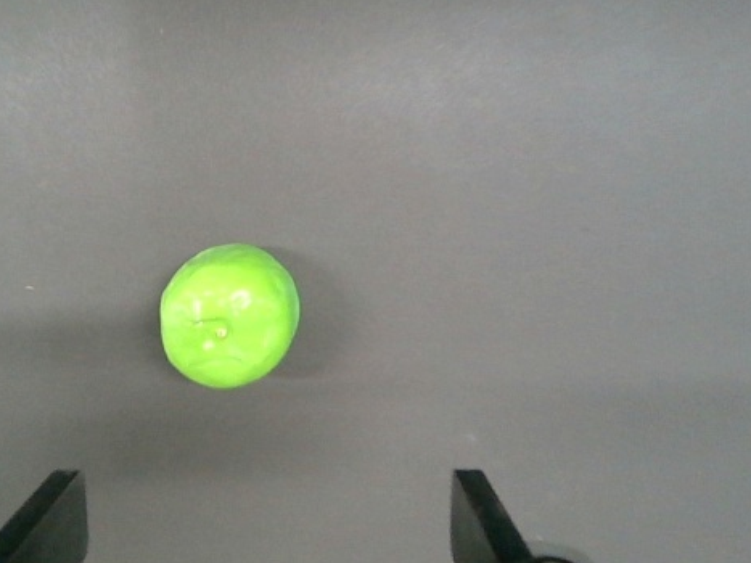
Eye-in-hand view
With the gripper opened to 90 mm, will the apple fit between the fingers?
yes
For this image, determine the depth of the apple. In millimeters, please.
about 294 mm
